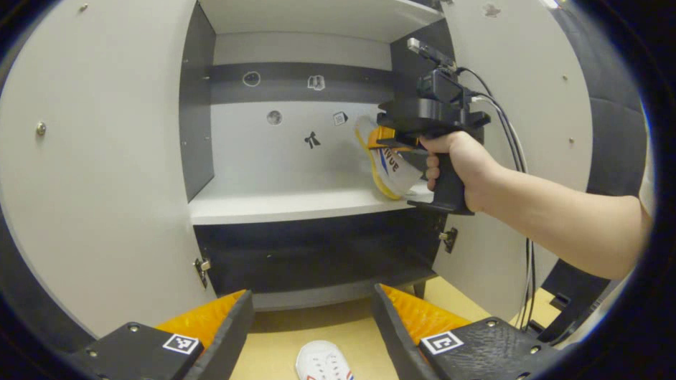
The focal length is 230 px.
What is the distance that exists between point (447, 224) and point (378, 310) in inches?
14.26

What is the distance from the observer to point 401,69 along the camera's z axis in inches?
19.83

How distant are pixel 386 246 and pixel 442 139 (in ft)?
1.278

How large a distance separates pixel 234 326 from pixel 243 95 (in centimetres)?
51.4

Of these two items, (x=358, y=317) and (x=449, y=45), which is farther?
(x=358, y=317)

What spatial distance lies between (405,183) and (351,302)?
0.349 meters

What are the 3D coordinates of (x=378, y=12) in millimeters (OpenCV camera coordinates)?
(104, -429, 343)

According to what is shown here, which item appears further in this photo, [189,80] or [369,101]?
[369,101]

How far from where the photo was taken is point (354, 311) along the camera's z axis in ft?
1.476

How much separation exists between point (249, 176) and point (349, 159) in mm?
253

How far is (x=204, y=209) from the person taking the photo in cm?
29.7

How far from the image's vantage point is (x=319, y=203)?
1.141 ft

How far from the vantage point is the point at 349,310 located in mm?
454

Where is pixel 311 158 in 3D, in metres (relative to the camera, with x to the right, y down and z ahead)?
(-0.062, -0.087, 0.543)

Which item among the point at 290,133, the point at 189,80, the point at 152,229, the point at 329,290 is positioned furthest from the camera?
the point at 290,133

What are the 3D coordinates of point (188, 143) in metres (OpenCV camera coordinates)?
(-0.242, -0.084, 0.307)

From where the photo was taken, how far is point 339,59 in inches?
19.31

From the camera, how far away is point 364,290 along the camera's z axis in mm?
392

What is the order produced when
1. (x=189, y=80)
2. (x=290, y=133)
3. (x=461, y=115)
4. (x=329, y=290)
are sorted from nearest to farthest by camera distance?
1. (x=461, y=115)
2. (x=189, y=80)
3. (x=329, y=290)
4. (x=290, y=133)

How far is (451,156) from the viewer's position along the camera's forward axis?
0.222 meters

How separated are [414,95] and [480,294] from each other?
0.508 meters

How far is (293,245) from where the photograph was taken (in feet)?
1.773

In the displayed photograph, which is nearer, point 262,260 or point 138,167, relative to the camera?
point 138,167
